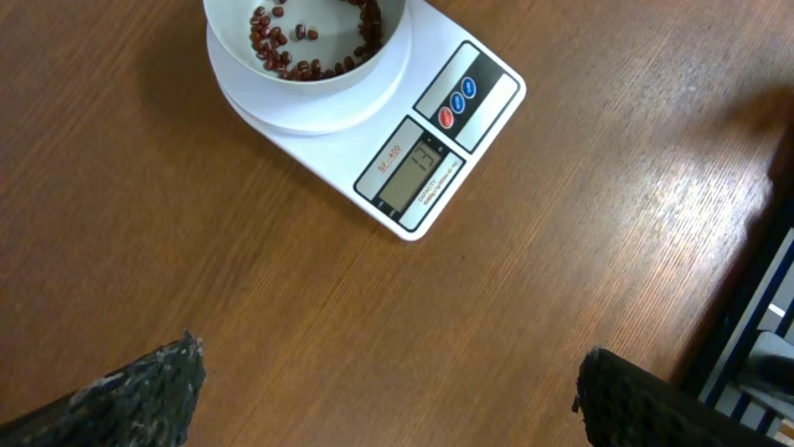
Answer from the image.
Question: Which side of the fingers is the bowl at <340, 24> on, and how far over?
Answer: Left: 1.5 inches

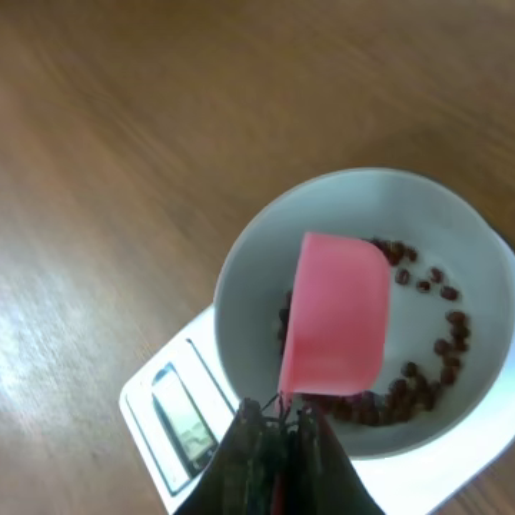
Question: Which side of the fingers is the pink scoop at <339, 306> on, and how far over?
Answer: Right: 0.4 inches

